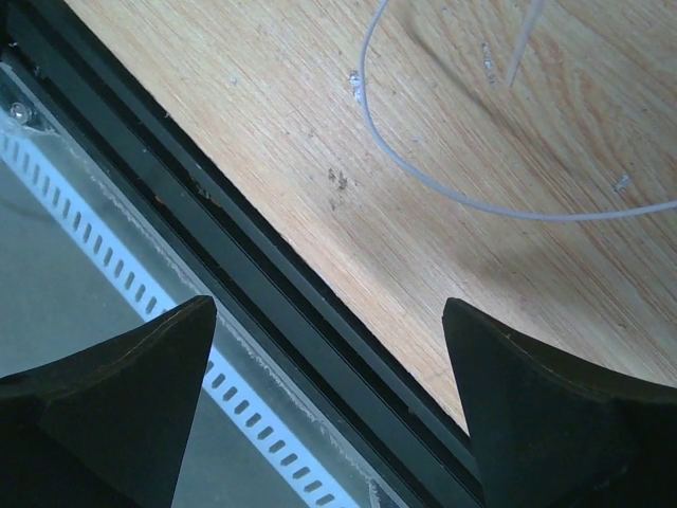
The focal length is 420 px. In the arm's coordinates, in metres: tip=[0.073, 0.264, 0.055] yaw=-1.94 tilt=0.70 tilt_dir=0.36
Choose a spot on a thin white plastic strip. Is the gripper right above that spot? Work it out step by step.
Thin white plastic strip: at (231, 392)
Going straight down, the gripper lands at: (379, 263)
Error right in the picture: about -0.097 m
Error up in the picture: about -0.104 m
Picture right, in the arm's axes = (cos(yaw), sin(yaw)) = (cos(-1.94), sin(-1.94)) = (-0.361, -0.933)
Picture up, in the arm's axes = (-sin(yaw), cos(yaw)) = (0.933, -0.361)
Move = error right * picture right + error up * picture up = -0.097 * (-0.361, -0.933) + (-0.104) * (0.933, -0.361) = (-0.062, 0.128) m
Goal = tip + move = (0.073, 0.264) + (-0.062, 0.128) = (0.011, 0.392) m
Distance to move = sqrt((-0.062)^2 + 0.128^2) = 0.142 m
Lined up (within 0.02 m)? 0.142 >= 0.02, so no
